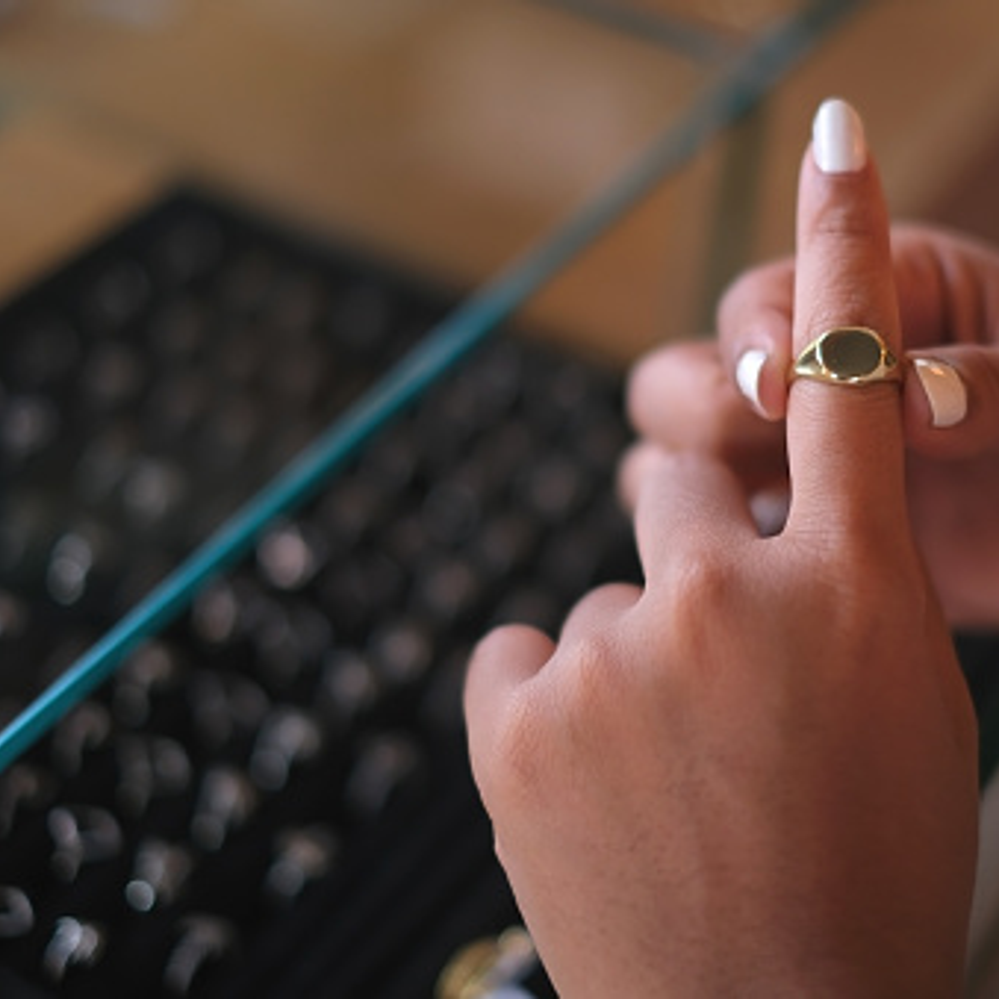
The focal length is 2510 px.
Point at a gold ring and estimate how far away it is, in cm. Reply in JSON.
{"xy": [847, 358], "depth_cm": 47.6}
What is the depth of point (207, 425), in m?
0.707
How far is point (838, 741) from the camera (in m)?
0.446
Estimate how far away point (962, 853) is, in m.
0.459
